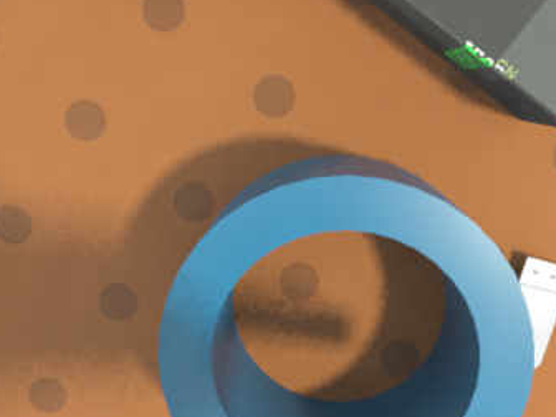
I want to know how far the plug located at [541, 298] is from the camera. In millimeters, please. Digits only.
212
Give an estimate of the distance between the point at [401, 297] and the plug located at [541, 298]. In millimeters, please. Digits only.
47
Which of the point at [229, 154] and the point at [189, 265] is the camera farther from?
point at [229, 154]
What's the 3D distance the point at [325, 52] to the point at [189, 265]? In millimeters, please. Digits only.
86
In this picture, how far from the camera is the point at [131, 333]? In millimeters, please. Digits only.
234
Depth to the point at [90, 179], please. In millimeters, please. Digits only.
223
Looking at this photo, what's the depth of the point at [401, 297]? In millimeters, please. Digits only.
225
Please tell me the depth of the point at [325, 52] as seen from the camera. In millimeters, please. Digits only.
210
